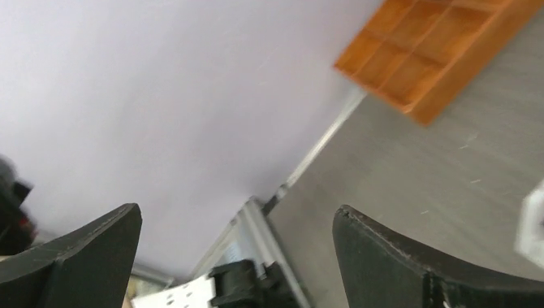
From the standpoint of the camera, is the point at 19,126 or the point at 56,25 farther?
the point at 19,126

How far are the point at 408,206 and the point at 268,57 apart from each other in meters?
0.384

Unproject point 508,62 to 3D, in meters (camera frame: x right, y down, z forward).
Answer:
(0.319, -0.123, 0.507)

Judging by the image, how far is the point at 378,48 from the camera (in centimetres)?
66.1

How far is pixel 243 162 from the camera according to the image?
2.592 ft

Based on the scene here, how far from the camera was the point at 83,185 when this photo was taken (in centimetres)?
68.9

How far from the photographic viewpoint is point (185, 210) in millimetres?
795

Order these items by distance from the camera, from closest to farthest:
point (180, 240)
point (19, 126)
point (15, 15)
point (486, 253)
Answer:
point (486, 253) → point (15, 15) → point (19, 126) → point (180, 240)

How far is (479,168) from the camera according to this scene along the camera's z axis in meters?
0.464

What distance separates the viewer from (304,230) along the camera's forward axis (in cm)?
64.5

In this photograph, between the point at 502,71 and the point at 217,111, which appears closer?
the point at 502,71

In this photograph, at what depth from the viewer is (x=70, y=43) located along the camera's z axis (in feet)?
1.893

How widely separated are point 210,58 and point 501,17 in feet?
1.488

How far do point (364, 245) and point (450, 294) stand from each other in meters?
0.044

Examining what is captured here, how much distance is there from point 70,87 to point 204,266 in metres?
0.509

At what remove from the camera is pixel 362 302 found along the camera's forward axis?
115 millimetres

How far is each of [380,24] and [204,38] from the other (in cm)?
34.5

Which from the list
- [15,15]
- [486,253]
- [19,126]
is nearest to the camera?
[486,253]

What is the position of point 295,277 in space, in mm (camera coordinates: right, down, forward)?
(41, 213, 604)

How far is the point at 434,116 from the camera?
54.9cm

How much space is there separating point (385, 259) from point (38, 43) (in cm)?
66.3

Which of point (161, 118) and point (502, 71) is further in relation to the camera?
point (161, 118)

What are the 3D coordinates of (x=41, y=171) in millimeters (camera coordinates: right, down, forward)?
(-454, 35, 649)
